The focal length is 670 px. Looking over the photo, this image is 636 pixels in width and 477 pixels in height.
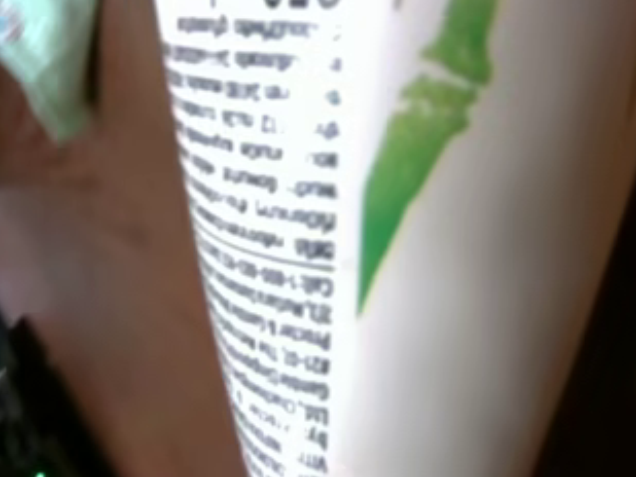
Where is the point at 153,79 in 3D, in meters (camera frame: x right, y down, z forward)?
(-0.048, -0.047, 0.203)

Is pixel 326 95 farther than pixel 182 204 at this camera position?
No

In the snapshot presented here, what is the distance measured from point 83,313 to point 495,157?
0.33m

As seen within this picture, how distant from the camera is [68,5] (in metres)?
0.22

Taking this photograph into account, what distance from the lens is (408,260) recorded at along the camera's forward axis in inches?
2.01

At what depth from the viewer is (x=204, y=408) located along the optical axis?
240 mm

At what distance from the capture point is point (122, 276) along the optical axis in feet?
0.92

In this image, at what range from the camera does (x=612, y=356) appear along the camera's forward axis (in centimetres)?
9.5

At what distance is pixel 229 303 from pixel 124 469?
335 millimetres

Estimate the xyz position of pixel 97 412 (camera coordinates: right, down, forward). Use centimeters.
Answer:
(-12.2, 9.8, 38.4)

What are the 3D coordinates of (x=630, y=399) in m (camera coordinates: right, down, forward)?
(0.046, 0.024, 0.094)

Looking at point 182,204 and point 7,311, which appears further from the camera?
point 7,311

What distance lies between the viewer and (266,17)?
0.05 metres

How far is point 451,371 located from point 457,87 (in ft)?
0.07

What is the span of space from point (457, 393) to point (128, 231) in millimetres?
219

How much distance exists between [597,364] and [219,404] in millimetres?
155

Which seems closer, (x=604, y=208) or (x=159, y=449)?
(x=604, y=208)

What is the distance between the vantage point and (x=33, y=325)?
1.533 feet

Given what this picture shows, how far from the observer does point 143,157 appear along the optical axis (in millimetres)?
226

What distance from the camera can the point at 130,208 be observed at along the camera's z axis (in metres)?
0.25

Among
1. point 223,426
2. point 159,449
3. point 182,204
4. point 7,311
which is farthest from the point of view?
point 7,311

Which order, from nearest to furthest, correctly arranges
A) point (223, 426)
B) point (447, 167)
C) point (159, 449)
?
point (447, 167) < point (223, 426) < point (159, 449)
